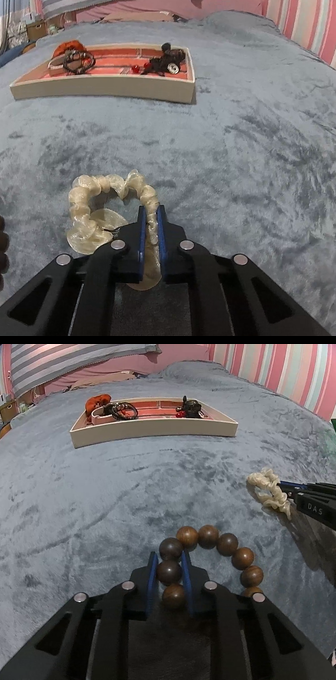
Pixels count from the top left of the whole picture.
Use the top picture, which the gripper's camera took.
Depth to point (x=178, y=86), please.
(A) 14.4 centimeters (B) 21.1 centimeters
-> (B)
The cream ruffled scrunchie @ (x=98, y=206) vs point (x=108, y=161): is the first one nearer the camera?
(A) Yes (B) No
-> (A)
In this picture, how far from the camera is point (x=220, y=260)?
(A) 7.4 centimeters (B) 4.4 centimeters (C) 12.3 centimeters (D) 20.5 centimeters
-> (A)
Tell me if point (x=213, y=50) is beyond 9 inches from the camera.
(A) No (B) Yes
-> (B)
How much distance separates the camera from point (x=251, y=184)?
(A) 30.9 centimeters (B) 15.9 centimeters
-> (B)
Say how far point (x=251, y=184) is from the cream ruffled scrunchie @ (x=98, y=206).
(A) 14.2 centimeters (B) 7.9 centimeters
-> (A)
